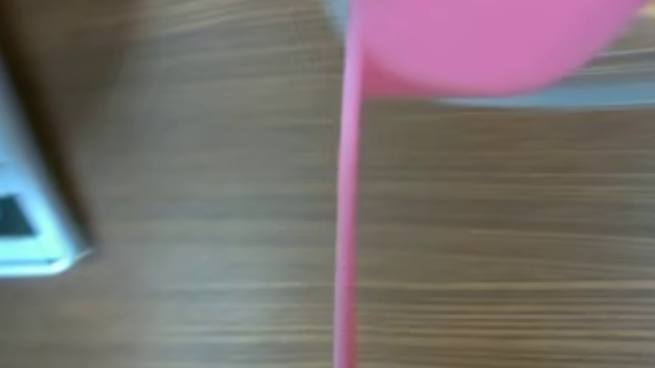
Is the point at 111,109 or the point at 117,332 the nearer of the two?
the point at 111,109

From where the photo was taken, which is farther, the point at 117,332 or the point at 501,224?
the point at 117,332

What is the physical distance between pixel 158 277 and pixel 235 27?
0.133 m

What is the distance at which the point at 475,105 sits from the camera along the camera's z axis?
23.3 centimetres

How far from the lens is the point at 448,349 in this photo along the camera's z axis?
284 mm

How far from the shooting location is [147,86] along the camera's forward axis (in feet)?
0.860

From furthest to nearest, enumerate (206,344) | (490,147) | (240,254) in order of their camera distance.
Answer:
(206,344) → (240,254) → (490,147)

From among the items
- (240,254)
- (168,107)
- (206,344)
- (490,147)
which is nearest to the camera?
(490,147)

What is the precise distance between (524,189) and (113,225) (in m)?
0.190

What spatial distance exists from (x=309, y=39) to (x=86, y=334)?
0.211m

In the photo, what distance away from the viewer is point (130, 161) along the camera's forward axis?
280 mm

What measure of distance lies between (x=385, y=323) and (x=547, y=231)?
8.6cm

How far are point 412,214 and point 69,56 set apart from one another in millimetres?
158

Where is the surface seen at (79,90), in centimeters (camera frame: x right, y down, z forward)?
(-10.7, -4.0, 27.0)

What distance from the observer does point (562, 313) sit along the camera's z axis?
0.261 m

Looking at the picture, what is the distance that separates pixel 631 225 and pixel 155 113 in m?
0.200

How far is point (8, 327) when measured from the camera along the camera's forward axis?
349 millimetres

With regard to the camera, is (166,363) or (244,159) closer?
(244,159)

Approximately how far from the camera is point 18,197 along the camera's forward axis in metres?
0.278

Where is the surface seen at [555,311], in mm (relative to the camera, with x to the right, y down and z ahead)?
(99, 55, 262)

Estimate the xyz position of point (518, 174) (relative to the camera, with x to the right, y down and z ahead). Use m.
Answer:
(0.075, -0.004, 0.240)

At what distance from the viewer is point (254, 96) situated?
0.252 metres

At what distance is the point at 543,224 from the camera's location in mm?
246
